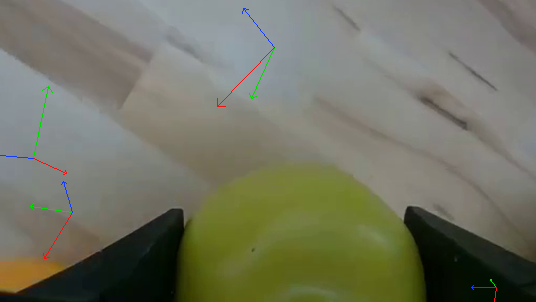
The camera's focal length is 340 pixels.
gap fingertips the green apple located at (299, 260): 3.2 cm
